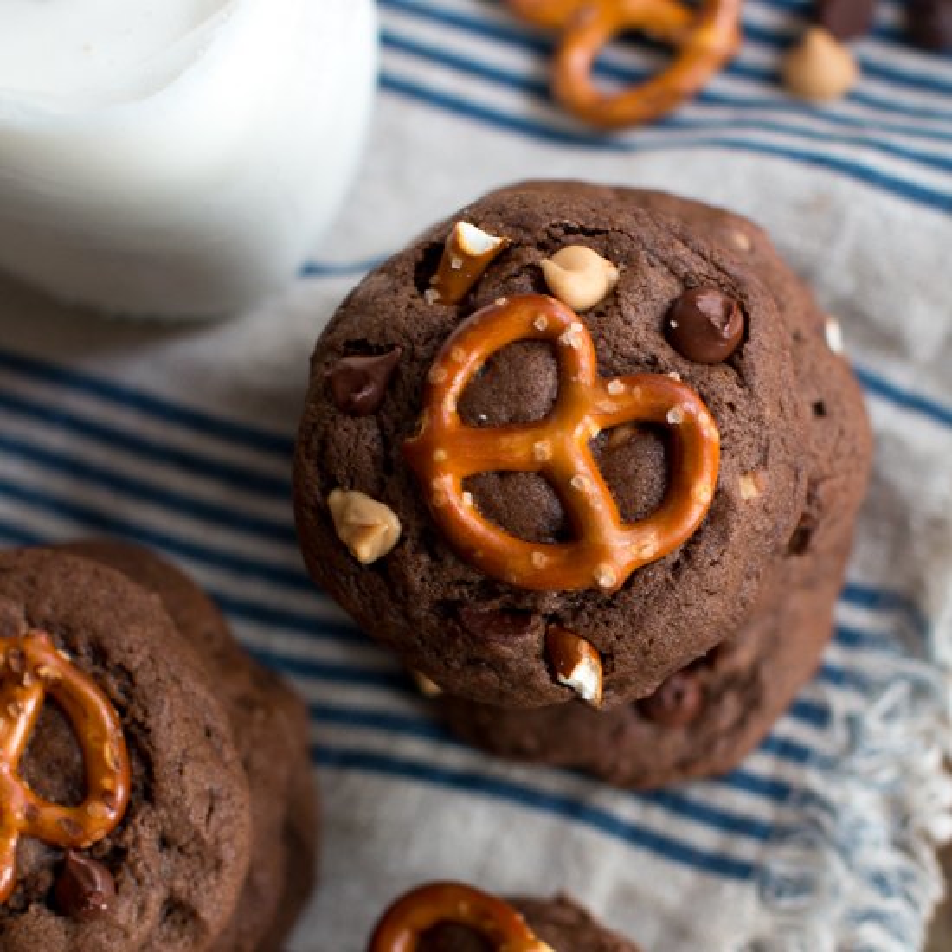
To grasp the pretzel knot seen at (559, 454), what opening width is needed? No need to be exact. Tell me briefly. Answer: Probably around 0.04 m.
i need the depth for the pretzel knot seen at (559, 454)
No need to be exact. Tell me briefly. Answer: 0.30 m, roughly.
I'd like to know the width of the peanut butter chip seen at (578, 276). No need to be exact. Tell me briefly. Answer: Something like 0.01 m.
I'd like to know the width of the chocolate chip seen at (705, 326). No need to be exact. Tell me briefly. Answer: It's about 0.01 m across.
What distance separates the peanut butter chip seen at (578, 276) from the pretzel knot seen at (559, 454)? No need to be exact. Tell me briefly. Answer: approx 0.03 m
